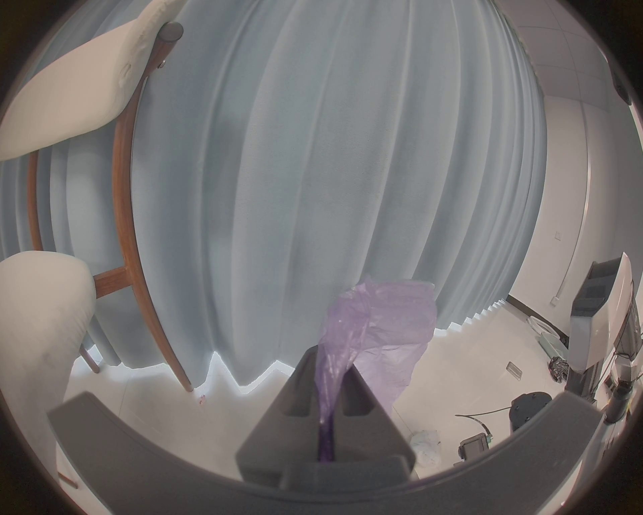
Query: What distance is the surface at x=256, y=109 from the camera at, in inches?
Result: In camera coordinates, the surface at x=256, y=109 has a depth of 6.9 inches.
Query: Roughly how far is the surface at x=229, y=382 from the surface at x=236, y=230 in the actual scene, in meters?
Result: distance from the surface at x=229, y=382 to the surface at x=236, y=230 is roughly 0.466 meters
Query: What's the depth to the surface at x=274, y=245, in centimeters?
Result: Along the camera's viewing axis, the surface at x=274, y=245 is 32.1 centimeters out.
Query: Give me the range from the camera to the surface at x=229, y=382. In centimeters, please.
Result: The distance from the camera to the surface at x=229, y=382 is 40.7 centimeters.
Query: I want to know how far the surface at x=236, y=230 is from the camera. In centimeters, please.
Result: From where the picture was taken, the surface at x=236, y=230 is about 23.6 centimeters away.
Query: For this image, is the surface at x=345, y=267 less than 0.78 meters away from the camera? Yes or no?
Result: yes
